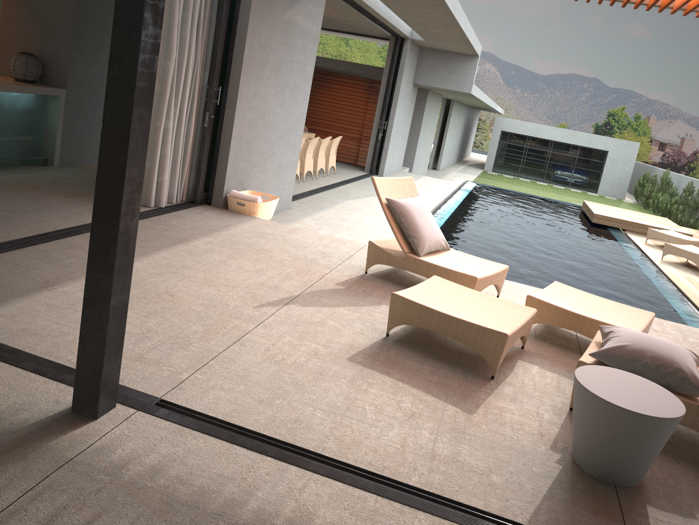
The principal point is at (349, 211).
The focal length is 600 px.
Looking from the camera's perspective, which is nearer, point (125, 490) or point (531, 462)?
point (125, 490)

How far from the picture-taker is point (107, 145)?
2229 mm

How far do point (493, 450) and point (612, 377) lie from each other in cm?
67

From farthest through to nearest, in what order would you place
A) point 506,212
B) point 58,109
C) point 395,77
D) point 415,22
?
point 395,77 > point 506,212 > point 415,22 > point 58,109

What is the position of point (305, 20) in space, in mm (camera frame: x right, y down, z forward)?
(-561, -2439, 7689)

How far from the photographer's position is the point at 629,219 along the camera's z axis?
1323 cm

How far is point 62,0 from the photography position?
683 cm

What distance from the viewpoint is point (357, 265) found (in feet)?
17.7

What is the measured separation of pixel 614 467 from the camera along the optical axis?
2.65m

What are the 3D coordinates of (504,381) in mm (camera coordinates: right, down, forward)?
(908, 997, 3543)

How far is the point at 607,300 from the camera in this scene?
4.70 metres

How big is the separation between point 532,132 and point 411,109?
15.5m

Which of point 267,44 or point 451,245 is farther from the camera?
point 451,245

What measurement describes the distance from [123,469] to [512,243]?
8.01 m

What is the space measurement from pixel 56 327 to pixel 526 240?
804cm

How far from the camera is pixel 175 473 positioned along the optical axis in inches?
86.1

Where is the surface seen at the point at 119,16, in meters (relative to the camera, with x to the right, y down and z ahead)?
(-0.82, -0.69, 2.14)

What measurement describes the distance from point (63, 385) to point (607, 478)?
2.42m

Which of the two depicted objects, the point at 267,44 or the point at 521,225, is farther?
the point at 521,225

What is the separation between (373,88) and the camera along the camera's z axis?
18.8 metres

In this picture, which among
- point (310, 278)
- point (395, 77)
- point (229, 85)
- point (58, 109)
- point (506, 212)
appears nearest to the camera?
point (310, 278)

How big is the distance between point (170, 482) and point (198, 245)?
311 centimetres

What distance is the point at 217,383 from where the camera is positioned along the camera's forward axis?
2906 millimetres
